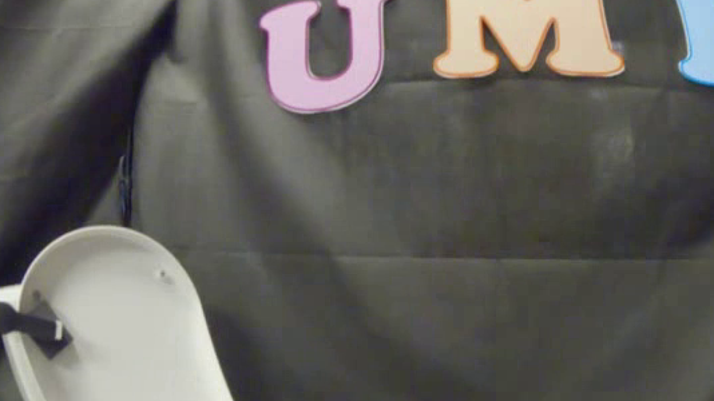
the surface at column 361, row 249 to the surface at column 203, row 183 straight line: 41 centimeters
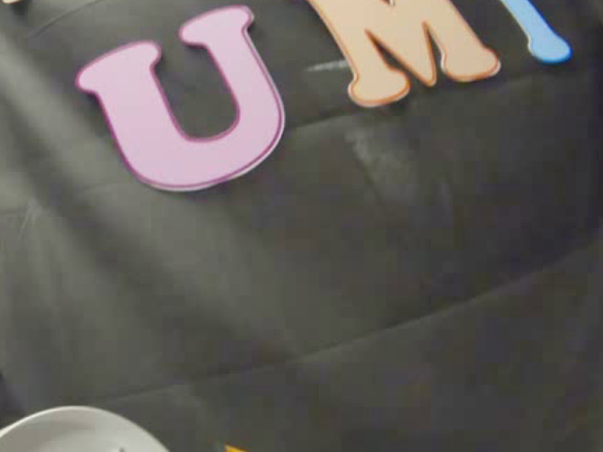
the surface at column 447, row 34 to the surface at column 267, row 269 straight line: 57 centimeters
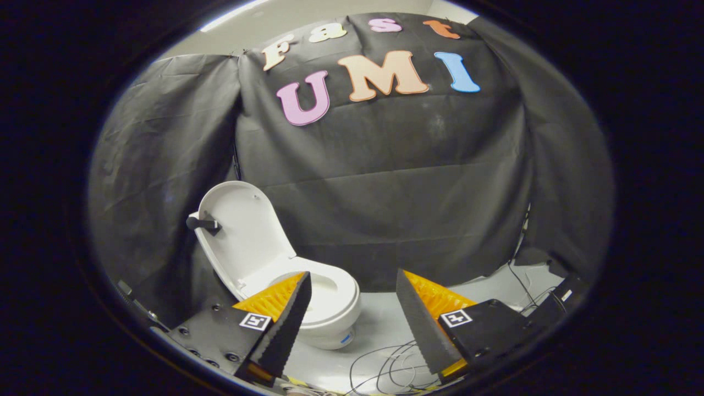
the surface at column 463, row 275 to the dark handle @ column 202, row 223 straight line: 118 centimeters
